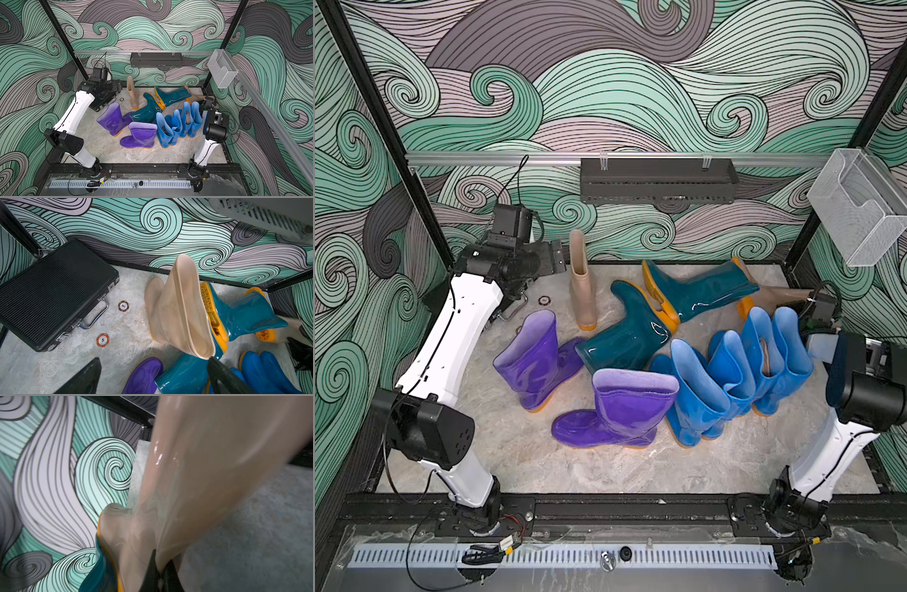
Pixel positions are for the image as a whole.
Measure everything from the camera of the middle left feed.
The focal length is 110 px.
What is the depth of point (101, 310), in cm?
39.5
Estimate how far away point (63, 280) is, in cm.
34.4
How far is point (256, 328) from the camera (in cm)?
43.0
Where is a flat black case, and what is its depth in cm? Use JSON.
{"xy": [55, 292], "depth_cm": 32.7}
